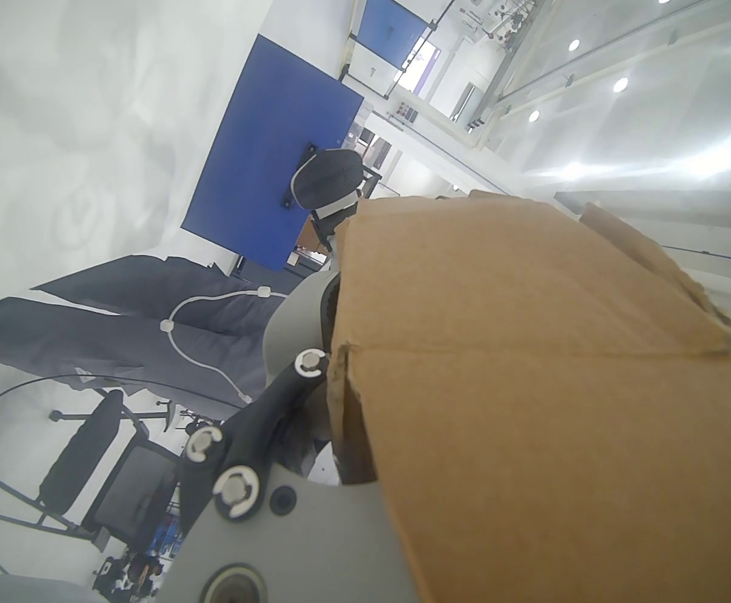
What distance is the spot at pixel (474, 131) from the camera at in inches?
237.0in
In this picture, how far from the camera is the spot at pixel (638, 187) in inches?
166.5in
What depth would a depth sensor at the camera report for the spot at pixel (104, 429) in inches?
44.3in
